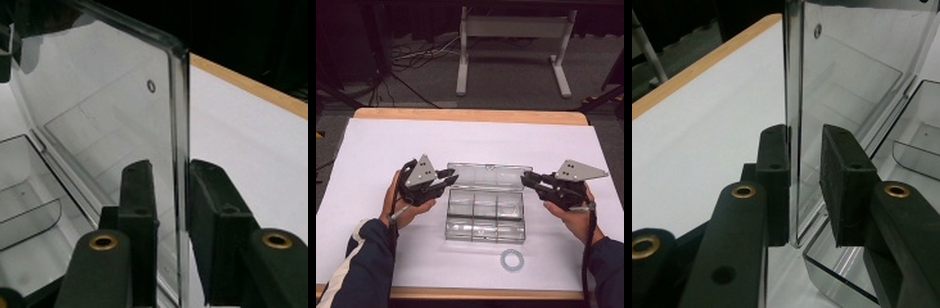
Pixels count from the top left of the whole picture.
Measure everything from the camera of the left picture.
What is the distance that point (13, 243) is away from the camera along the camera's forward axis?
0.733 feet

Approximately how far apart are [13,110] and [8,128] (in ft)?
0.124

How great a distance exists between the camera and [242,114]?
38.5 cm

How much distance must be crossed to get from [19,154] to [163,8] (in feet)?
4.631

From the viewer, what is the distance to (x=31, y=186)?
0.270m

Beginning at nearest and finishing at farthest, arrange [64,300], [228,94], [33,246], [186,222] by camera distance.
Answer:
[64,300] < [186,222] < [33,246] < [228,94]

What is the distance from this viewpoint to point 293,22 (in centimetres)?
134.2

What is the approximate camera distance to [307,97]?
1751 millimetres

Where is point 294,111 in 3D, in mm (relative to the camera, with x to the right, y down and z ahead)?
(175, -52, 424)

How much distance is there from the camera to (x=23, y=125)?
1.131ft

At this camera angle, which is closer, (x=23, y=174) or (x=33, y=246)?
(x=33, y=246)

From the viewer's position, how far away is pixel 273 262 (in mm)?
64

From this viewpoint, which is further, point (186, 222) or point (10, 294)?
point (186, 222)

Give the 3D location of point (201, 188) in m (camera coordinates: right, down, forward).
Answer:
(0.013, 0.009, 0.090)

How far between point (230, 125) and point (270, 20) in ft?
3.959

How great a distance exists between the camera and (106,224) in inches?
3.29

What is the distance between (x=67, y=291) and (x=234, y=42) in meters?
1.573

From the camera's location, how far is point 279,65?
1.467 meters

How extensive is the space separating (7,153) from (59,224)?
0.068 m

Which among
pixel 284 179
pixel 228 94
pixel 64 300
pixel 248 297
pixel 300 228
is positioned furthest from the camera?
pixel 228 94

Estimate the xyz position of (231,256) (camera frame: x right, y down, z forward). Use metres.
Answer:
(0.018, 0.024, 0.079)

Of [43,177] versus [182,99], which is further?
[43,177]

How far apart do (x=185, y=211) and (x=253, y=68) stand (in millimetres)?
1539
